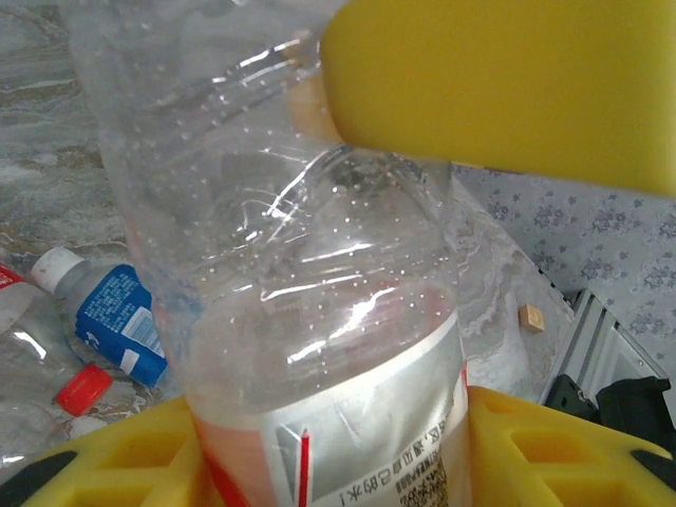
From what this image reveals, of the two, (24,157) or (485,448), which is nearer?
(485,448)

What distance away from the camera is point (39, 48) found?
0.416m

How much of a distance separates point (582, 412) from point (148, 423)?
57.1 centimetres

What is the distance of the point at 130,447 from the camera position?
6.8cm

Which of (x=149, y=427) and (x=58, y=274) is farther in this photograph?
(x=58, y=274)

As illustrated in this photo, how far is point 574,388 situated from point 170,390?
490 mm

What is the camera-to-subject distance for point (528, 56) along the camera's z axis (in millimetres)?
37

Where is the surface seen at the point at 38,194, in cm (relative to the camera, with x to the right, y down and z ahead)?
(-25.5, -5.0, 34.3)

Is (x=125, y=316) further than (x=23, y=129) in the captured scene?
No

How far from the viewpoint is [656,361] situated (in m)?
0.676

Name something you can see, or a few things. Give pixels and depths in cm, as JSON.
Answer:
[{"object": "red-and-white label", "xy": [364, 423], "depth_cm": 5.9}]

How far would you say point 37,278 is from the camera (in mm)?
279

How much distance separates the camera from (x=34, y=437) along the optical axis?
0.265 metres

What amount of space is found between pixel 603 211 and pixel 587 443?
680 mm

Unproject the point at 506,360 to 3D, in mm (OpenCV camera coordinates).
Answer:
(203, 132, 513)

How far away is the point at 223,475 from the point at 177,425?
0.050ft

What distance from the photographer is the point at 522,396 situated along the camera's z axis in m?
0.495

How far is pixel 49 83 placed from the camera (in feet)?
1.313
